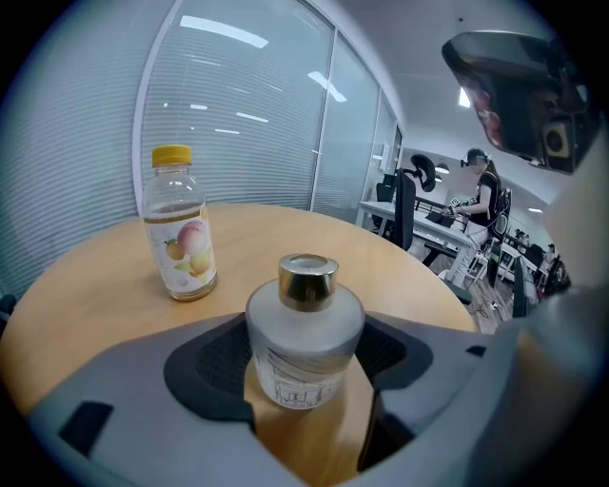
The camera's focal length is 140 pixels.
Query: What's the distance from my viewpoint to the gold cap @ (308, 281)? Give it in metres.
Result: Around 0.057 m
